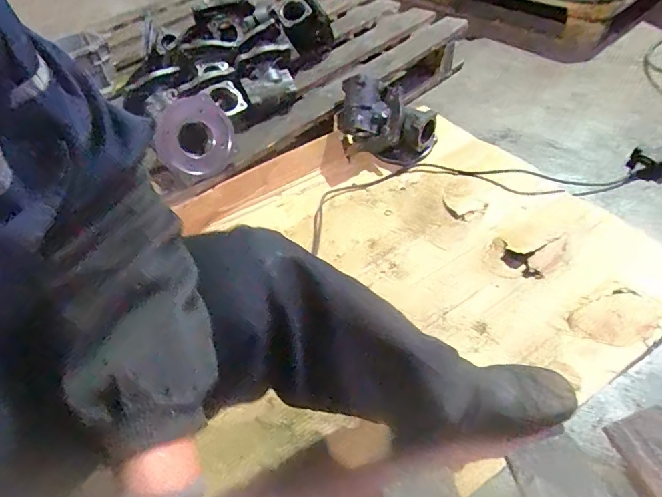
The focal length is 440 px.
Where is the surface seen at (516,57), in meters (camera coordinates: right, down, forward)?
(0.525, -0.540, 1.256)

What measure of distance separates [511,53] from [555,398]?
40.84 inches

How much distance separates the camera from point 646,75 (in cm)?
100.5

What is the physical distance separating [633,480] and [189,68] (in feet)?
3.594

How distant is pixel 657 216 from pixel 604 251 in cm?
18.7

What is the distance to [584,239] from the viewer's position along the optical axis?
817 mm

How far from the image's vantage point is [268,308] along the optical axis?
36.7 cm

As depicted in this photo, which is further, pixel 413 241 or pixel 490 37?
pixel 490 37

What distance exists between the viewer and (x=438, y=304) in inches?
32.01

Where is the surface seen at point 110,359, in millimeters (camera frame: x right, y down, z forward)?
(-134, 67, 271)

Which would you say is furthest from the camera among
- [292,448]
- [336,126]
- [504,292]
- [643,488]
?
[336,126]

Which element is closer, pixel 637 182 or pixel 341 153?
pixel 637 182

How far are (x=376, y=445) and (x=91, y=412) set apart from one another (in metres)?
0.500

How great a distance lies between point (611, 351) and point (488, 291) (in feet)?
0.680

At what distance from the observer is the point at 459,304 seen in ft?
2.632

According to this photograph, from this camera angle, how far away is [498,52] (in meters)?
1.341

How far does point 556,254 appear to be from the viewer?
810 mm

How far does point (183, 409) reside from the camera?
0.273 m

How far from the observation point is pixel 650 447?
1.695 ft

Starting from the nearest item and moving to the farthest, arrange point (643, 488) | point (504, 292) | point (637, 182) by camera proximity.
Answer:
point (643, 488) < point (504, 292) < point (637, 182)

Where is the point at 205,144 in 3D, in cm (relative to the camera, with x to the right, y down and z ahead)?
(-26.5, -21.9, 93.7)

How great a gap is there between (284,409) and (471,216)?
0.529 metres

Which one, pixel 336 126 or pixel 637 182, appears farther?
pixel 336 126
